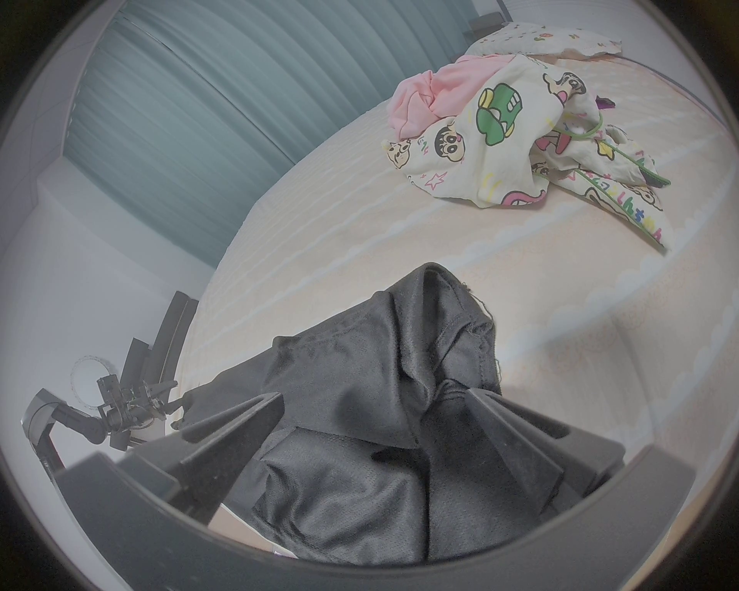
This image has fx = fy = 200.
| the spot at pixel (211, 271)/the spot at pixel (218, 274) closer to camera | the spot at pixel (218, 274) |
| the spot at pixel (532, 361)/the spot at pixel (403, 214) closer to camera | the spot at pixel (532, 361) |
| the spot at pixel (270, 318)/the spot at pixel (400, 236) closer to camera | the spot at pixel (400, 236) |
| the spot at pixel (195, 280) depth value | 72.6 in |
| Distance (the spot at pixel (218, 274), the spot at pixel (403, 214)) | 36.3 in |
